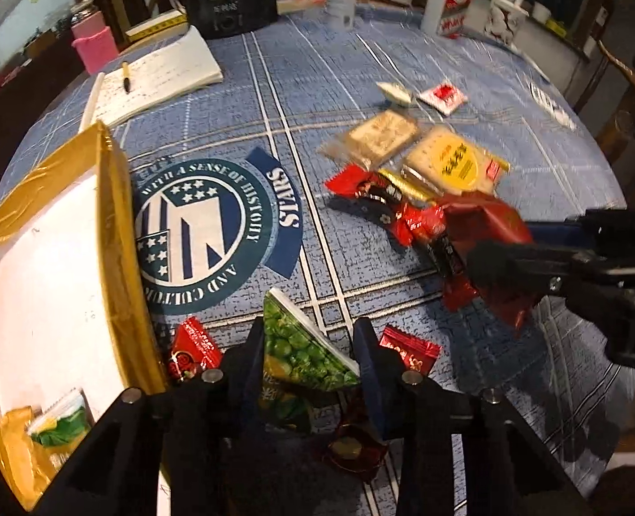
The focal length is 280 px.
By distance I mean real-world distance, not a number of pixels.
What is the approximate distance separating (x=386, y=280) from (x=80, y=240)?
8.34 inches

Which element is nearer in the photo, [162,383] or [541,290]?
[541,290]

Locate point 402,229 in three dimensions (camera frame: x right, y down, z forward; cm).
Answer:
(4.8, -1.6, 15.2)

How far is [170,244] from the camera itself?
158 millimetres

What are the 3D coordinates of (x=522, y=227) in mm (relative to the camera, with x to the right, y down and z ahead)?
(87, -13, 92)

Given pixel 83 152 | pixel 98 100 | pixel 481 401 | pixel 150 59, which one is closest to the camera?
pixel 481 401

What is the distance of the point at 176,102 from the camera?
22.1cm

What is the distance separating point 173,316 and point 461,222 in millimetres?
153

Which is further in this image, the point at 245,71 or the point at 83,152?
the point at 245,71

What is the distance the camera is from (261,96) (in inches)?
8.80

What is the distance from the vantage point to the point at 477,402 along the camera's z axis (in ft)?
0.214

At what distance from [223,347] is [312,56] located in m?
0.321

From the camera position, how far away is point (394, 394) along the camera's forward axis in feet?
0.241

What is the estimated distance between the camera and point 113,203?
0.121m

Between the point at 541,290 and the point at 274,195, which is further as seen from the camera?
the point at 274,195

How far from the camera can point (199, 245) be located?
158 mm

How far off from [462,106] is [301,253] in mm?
252

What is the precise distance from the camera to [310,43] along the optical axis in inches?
11.19

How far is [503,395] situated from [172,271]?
173mm

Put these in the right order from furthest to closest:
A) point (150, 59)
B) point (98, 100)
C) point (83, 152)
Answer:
point (150, 59)
point (98, 100)
point (83, 152)

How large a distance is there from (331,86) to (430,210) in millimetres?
171

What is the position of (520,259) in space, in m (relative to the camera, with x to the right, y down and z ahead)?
(0.073, 0.001, 0.079)

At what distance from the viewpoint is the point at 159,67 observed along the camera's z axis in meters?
0.248
